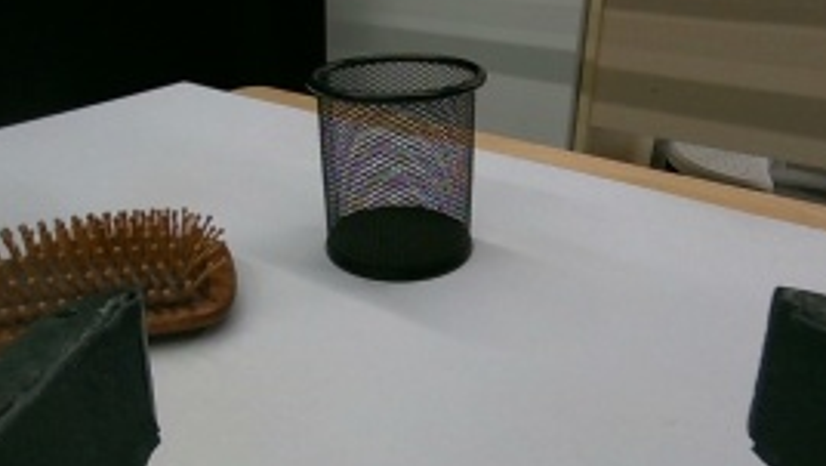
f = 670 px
Prompt: Which side of centre would the hairbrush appear on in a copy of this photo wrongly mirrored left-to-right once, right or left?
Response: right

Prompt: If we cropped this photo down to only its left half, would the hairbrush still be in it?
Response: yes

Prompt: If you scatter-plot the objects' pixel coordinates on matplotlib's default y-up axes without inverting them, which of the cup or the hairbrush is plotted lower?
Response: the cup

